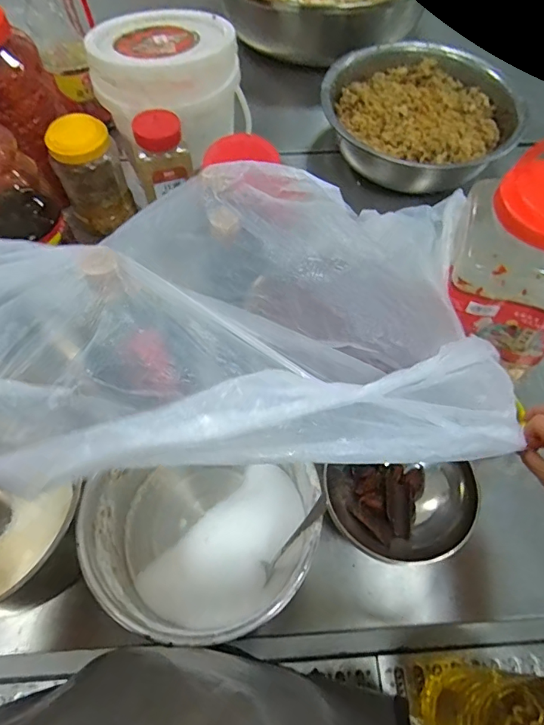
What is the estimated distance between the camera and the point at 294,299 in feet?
1.576

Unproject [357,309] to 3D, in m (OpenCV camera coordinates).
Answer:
(0.085, -0.053, 0.469)

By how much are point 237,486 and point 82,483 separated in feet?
0.647

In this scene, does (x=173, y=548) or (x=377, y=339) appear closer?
(x=377, y=339)

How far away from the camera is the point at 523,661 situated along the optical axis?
1.173 metres

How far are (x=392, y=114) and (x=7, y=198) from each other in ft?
2.193

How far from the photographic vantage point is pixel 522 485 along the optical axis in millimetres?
601

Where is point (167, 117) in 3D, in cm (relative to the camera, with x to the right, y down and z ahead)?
(-14.0, -32.8, 63.1)

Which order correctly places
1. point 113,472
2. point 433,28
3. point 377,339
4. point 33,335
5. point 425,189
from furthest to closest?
point 433,28
point 425,189
point 113,472
point 377,339
point 33,335

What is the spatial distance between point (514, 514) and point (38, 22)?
1079mm

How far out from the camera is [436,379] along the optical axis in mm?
459

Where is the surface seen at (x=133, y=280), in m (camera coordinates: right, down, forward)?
(-0.117, -0.069, 0.396)

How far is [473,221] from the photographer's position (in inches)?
21.73

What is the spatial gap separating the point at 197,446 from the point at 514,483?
1.472 ft

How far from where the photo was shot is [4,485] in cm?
33.3

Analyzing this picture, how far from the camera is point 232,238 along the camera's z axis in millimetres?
487

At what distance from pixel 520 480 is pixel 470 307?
0.772 feet

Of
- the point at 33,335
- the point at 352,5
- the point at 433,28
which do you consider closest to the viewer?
the point at 33,335

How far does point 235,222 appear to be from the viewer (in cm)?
49.3

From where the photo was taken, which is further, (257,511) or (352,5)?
(352,5)

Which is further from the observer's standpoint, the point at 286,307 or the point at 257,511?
the point at 257,511

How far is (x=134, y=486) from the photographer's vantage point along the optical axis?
0.577 meters

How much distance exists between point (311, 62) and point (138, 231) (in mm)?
728
